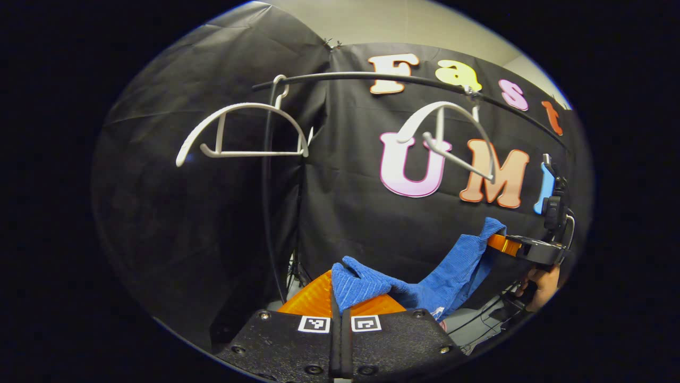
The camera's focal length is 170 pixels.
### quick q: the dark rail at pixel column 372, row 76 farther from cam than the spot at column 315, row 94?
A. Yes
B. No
B

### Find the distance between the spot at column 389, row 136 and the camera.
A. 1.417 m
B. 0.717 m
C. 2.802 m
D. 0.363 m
B

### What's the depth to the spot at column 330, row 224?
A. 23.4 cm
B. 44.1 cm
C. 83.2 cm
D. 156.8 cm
C

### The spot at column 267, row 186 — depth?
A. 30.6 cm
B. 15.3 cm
A

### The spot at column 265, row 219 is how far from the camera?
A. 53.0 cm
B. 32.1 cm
B

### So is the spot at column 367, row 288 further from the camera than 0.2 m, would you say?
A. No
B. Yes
A

